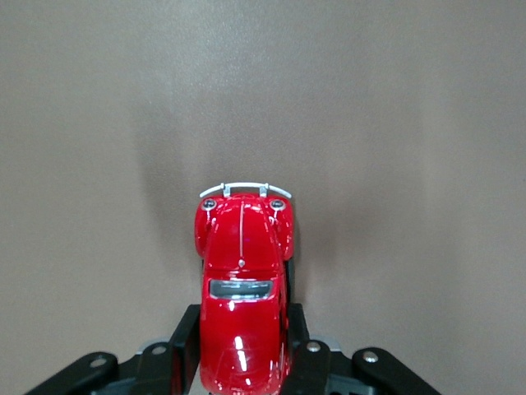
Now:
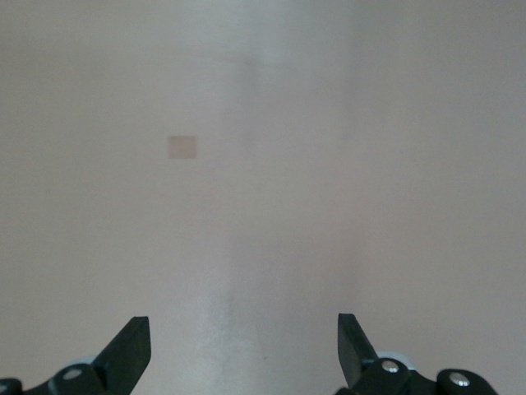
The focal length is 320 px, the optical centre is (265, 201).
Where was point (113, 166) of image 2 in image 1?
out of view
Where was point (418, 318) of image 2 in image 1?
out of view
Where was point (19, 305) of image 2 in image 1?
out of view
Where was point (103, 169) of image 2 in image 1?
out of view
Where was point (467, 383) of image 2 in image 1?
on the gripper
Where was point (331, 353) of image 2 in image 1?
out of view
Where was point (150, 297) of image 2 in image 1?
out of view
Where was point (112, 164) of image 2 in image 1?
out of view
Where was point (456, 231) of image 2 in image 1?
out of view
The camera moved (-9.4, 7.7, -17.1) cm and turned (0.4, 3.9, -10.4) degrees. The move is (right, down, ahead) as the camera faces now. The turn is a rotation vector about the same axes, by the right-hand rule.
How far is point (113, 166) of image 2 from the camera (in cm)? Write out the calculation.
In image 1: out of view, so can't triangulate
Depth by eye ≈ 33.3 cm
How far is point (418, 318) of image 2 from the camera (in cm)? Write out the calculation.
In image 1: out of view, so can't triangulate
Depth by eye ≈ 35.5 cm
